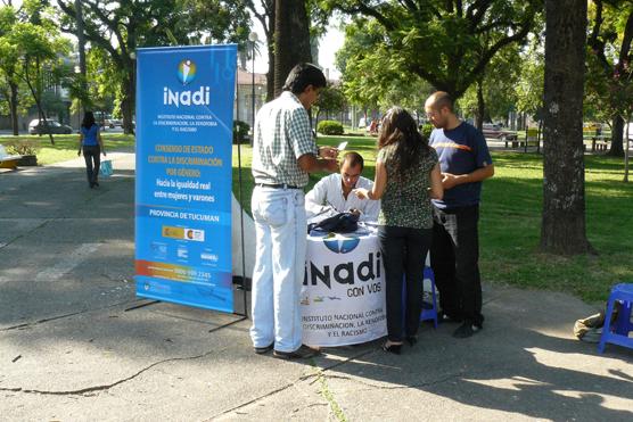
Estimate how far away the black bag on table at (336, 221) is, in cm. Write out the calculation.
Edges: (308, 224), (357, 224)
Real size: about 38.3 cm
Size in the image = 357 - 308 = 49 px
Focal length: about 630 px
Depth = focal length * real size / size in the image = 630 * 38.3 / 49 = 492.4 cm
